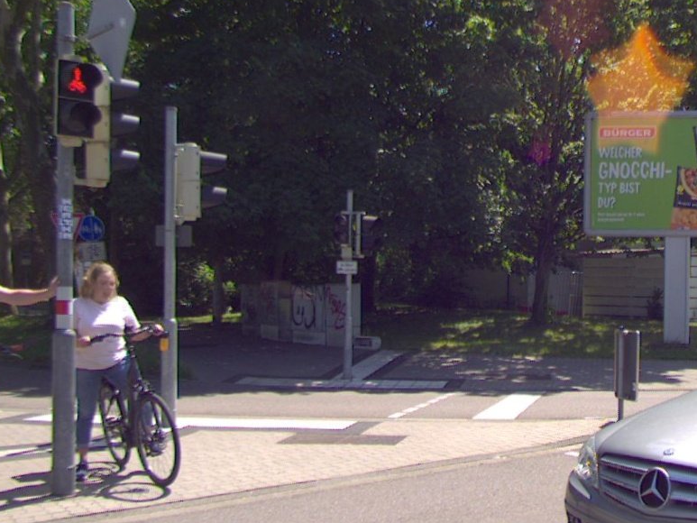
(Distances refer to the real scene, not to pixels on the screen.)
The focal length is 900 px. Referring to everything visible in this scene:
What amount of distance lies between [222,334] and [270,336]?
1828 millimetres

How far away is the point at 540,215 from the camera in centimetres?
2329

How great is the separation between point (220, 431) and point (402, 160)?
10748mm

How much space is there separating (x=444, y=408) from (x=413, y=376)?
4.97 meters

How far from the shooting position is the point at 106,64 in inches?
278

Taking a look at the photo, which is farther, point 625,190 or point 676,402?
point 625,190

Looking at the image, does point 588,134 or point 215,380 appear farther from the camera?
point 588,134

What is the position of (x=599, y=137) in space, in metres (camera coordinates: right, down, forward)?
(5.89, -2.81, 20.51)

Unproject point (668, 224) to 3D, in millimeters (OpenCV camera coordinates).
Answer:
(7442, -859, 20035)

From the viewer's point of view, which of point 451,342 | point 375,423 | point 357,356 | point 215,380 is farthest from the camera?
point 451,342

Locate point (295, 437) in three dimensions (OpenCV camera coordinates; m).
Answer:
(-0.53, 1.75, 9.43)

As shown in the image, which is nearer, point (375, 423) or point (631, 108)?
point (375, 423)

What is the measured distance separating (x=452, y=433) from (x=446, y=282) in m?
29.3

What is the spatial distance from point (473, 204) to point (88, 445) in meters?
12.3

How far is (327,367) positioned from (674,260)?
27.6 feet

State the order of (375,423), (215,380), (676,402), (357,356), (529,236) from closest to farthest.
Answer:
1. (676,402)
2. (375,423)
3. (215,380)
4. (357,356)
5. (529,236)

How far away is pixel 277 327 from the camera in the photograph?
23312 millimetres

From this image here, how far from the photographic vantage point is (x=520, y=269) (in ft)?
104

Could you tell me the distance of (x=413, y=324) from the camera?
2538cm

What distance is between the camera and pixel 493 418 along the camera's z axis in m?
10.5

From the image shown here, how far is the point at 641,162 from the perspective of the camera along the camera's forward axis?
20238mm

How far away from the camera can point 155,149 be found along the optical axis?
21.9m

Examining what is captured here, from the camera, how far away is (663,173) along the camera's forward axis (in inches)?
791
